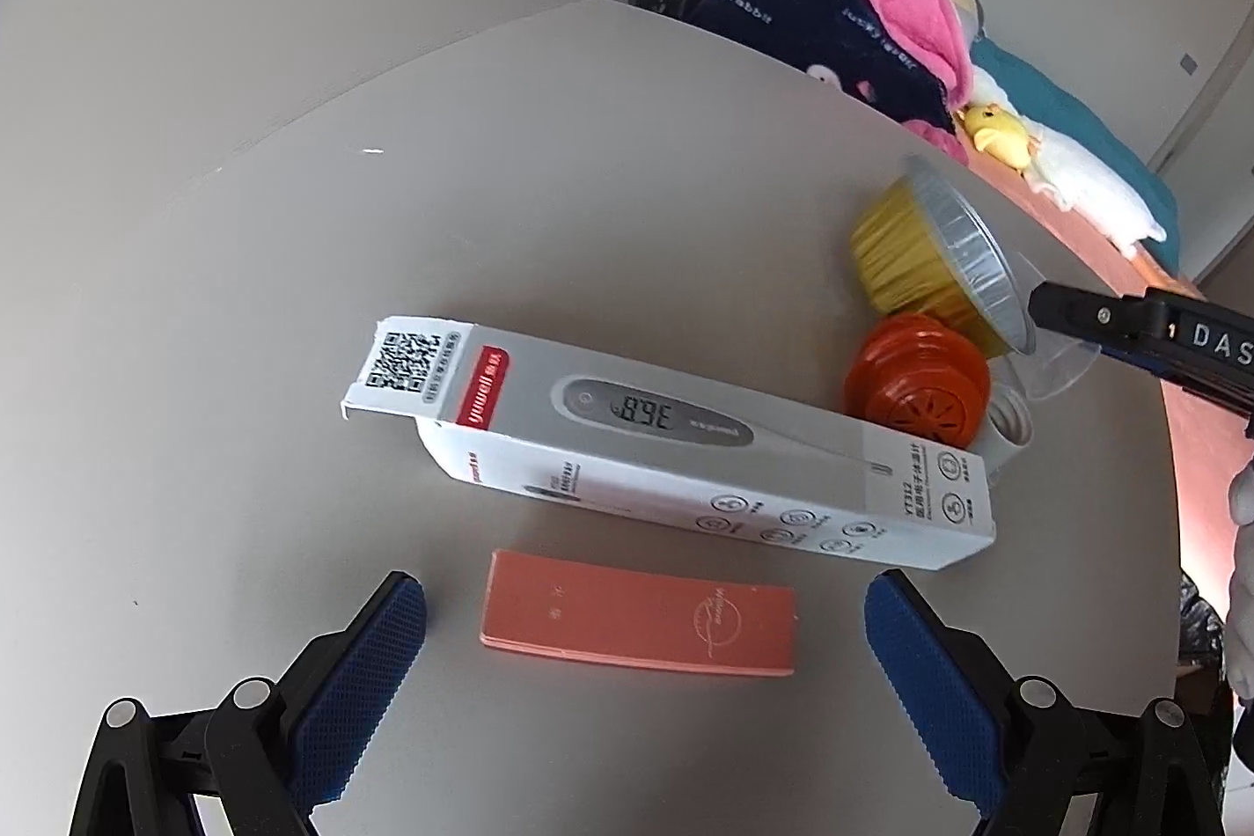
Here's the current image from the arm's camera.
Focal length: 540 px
Query: With the gripper opened to 0.02 m, will the white thermometer box at [673, 447] fit between the fingers? Return JSON.
Result: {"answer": false}
Query: Which of the grey table at [295, 319] and the white thermometer box at [673, 447] is the camera farther from? Return JSON.
Result: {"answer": "grey table"}
Query: Estimate depth: the orange lid at [915, 381]. Use metres. Return JSON.
Result: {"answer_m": 0.129}
Query: How far is the flat pink card box at [640, 616] from me, looking through this camera in metres? Return JSON.
Result: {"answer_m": 0.103}
